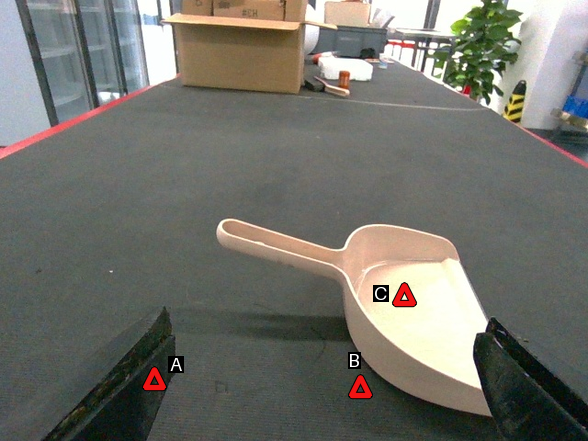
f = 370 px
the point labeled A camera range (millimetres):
89
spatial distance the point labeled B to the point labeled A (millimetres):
263
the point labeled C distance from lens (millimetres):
419
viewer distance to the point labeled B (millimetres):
317
